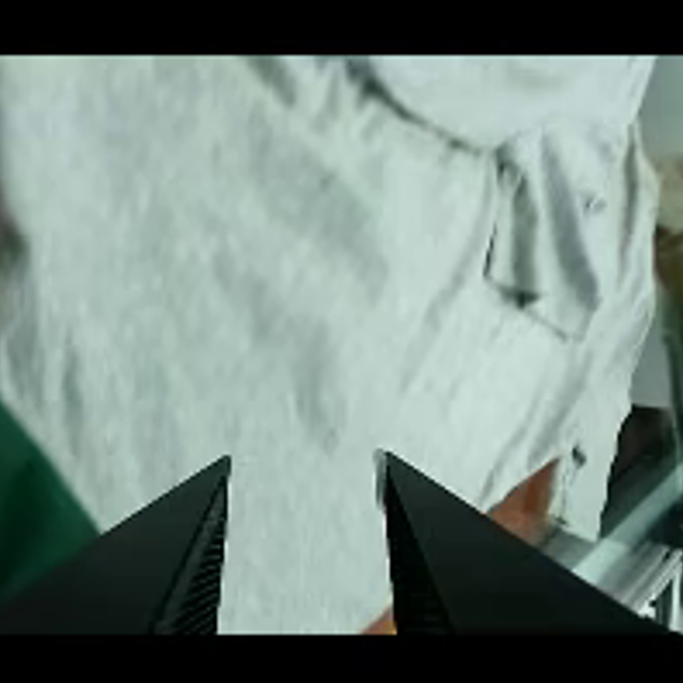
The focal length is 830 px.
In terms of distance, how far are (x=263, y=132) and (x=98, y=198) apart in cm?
9.4

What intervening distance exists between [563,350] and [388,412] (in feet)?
0.745

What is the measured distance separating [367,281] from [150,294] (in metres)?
0.143

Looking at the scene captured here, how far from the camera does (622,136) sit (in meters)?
0.676

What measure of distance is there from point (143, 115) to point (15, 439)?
13.0 centimetres

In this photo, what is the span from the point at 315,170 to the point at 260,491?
15.5 centimetres

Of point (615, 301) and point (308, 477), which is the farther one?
point (615, 301)

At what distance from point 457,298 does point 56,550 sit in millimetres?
291

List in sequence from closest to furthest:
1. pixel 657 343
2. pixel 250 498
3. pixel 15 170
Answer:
pixel 15 170 < pixel 250 498 < pixel 657 343

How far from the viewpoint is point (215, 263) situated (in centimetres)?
35.1

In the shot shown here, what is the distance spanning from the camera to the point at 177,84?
1.068 ft

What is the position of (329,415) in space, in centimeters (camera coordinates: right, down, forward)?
(-0.6, 3.8, 42.2)

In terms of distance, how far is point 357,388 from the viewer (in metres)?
0.438

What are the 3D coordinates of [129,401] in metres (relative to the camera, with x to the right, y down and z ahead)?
(-0.083, 0.024, 0.322)

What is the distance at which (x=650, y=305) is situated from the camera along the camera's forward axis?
76.1 centimetres

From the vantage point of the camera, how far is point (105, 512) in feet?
1.052

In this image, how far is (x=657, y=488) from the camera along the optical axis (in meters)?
0.893

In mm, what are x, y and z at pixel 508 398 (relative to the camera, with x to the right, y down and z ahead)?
(115, 39, 576)

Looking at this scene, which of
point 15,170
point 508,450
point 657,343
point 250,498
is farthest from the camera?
point 657,343

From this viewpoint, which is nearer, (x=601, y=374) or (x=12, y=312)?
(x=12, y=312)

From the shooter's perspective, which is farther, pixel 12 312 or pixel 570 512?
pixel 570 512

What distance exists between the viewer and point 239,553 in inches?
15.09

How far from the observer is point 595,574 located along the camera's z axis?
77.7 cm
